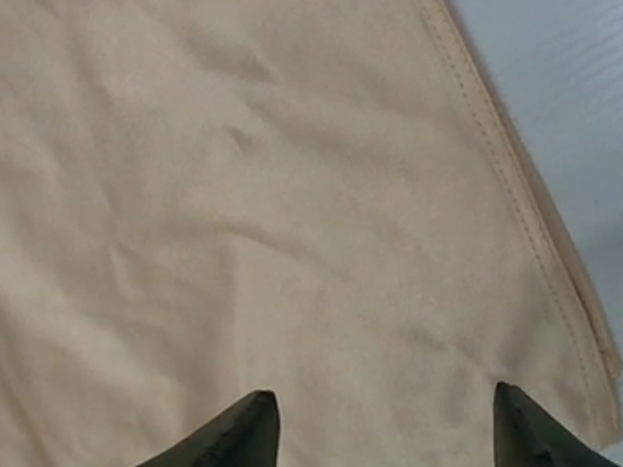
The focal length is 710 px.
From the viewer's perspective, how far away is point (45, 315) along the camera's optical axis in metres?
0.304

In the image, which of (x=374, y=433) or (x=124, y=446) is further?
(x=124, y=446)

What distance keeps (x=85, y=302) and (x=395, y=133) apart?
5.74 inches

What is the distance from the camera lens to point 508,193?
0.214m

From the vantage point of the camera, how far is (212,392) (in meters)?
0.275

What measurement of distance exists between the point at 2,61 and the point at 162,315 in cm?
11.1

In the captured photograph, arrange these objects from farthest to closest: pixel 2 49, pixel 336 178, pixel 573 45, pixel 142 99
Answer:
1. pixel 2 49
2. pixel 142 99
3. pixel 336 178
4. pixel 573 45

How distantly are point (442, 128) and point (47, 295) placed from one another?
177 mm

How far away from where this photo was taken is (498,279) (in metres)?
0.220

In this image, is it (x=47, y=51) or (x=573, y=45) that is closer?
(x=573, y=45)

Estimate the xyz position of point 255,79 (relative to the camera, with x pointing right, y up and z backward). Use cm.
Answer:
(-1.7, 5.0, -24.4)

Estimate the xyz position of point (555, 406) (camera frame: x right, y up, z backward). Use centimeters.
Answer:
(7.9, -5.6, -21.7)

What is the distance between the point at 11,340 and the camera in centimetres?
31.5

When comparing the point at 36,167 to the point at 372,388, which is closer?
the point at 372,388

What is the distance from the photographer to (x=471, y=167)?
218 mm

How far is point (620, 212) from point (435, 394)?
86 mm

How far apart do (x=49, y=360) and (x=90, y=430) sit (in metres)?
0.034

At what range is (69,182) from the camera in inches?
11.26

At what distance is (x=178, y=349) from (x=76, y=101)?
0.321 feet

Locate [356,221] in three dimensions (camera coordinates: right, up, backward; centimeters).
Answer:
(1.5, 0.4, -23.8)

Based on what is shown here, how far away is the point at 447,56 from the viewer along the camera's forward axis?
0.216 m

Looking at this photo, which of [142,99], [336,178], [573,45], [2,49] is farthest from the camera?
[2,49]

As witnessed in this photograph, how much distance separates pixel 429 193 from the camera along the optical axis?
225 millimetres
